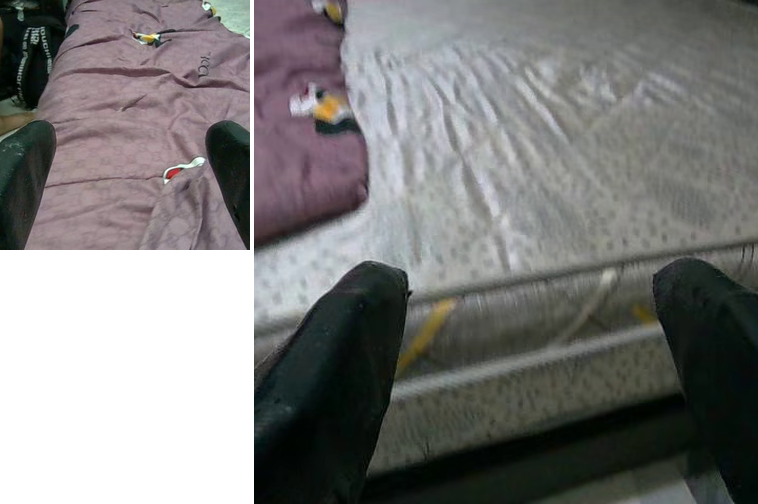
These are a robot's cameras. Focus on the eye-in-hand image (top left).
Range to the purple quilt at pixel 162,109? 37.6 cm
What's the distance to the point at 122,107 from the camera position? 37.5 cm
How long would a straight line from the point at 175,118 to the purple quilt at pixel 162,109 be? 2.6 cm
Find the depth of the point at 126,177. 27.9 cm
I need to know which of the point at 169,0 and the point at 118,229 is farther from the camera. the point at 169,0
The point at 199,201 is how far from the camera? 20.0 cm
